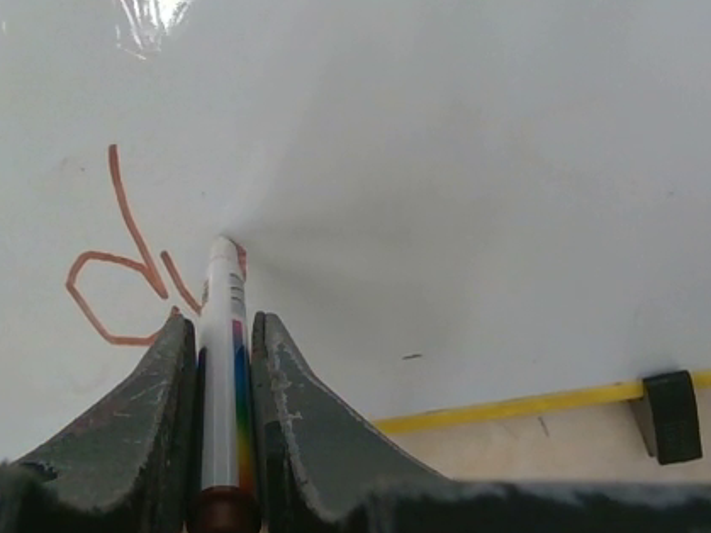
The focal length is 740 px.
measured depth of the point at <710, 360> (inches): 9.0
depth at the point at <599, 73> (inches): 7.5
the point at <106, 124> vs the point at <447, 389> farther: point at <447, 389>
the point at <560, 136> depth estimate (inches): 7.8
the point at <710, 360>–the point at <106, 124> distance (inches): 7.3
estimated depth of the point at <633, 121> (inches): 7.7
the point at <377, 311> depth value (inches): 8.7
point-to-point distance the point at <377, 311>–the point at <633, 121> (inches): 3.4
